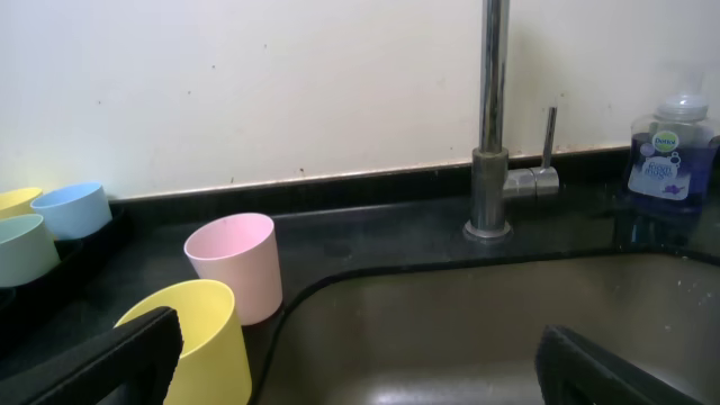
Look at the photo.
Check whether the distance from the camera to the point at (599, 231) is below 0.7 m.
yes
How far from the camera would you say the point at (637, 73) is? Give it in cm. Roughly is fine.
It's about 44 cm away.
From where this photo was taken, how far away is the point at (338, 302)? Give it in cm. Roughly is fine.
It's about 37 cm away.
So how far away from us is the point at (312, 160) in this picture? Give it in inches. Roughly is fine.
Close to 19 in.
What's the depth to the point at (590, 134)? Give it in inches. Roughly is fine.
Somewhere near 19 in.
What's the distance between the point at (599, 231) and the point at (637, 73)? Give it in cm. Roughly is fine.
roughly 21 cm
